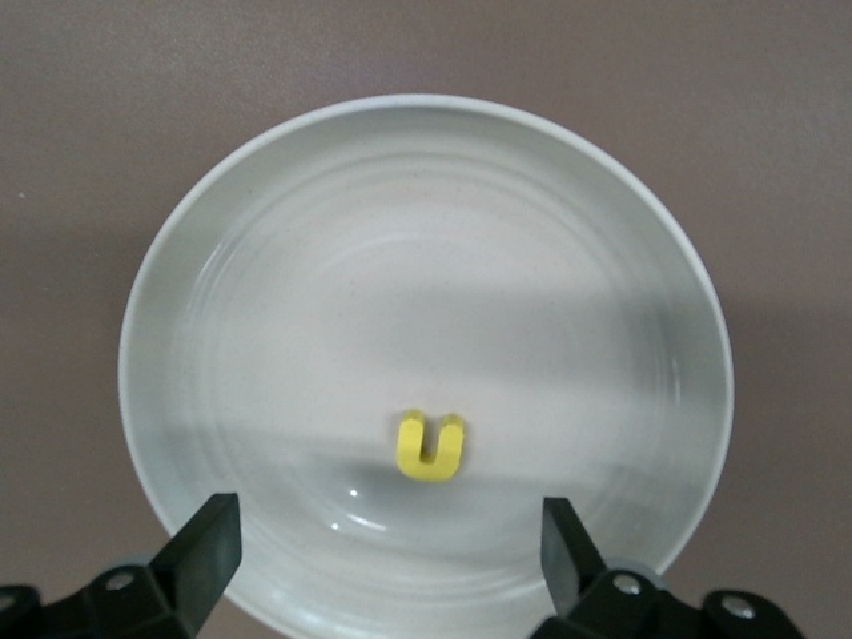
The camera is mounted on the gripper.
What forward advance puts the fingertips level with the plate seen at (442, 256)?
0.7 inches
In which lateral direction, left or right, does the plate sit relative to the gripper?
right
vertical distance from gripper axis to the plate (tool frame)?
3.2 inches up
